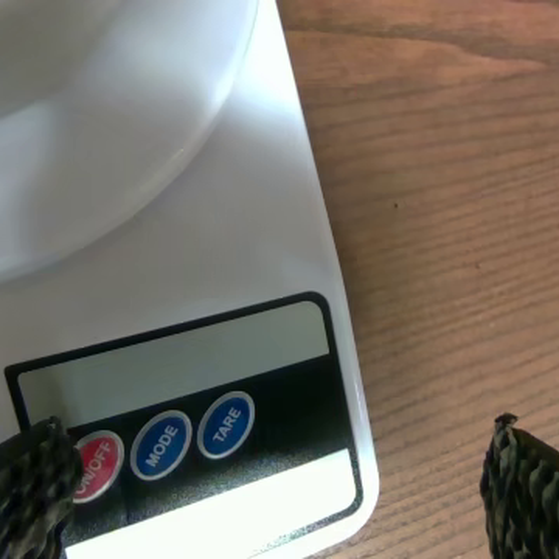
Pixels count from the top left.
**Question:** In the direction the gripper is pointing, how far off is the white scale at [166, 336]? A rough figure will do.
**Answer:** 2 cm.

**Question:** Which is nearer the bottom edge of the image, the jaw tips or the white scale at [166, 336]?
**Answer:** The jaw tips.

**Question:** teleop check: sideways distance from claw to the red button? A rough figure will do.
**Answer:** Left 4 cm.

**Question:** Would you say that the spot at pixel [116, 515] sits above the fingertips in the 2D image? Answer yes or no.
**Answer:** No.

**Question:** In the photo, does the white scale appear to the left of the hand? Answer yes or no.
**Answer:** Yes.

